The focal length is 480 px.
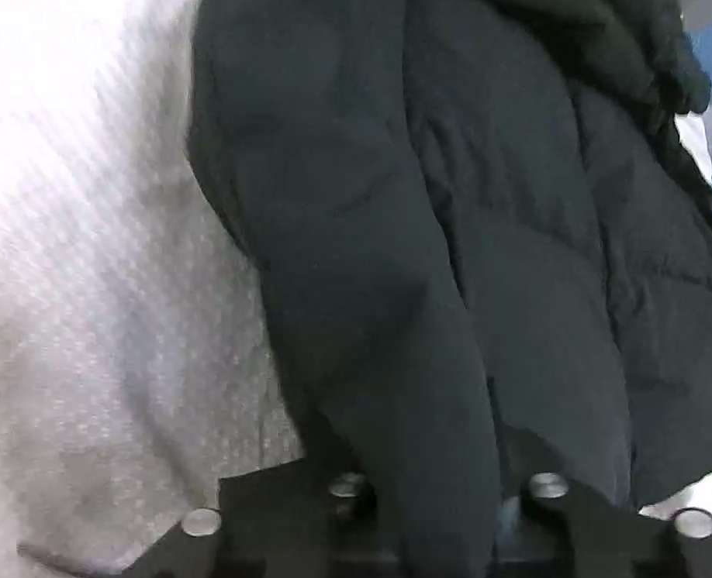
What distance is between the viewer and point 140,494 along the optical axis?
161mm

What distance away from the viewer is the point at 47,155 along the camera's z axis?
158 mm

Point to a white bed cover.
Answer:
[31,192]

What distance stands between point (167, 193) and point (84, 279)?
0.048 m

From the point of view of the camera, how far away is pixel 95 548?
14.5 centimetres

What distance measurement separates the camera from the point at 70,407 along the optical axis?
0.152m

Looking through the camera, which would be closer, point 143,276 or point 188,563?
point 188,563

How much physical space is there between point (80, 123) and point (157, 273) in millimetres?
74

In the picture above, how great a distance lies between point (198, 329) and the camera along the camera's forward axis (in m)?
0.174

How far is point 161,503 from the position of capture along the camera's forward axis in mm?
165

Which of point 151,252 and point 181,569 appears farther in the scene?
point 151,252

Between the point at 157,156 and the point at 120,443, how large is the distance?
4.47 inches

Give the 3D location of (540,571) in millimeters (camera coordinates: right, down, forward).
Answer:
(29, 49, 67)

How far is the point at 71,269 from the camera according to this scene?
0.160m

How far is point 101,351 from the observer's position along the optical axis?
0.532 feet

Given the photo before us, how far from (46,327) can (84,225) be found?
42 millimetres

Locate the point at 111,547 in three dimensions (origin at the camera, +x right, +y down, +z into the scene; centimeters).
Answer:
(-10.0, 9.9, 14.8)

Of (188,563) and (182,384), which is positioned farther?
(182,384)

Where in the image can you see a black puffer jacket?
(457, 161)
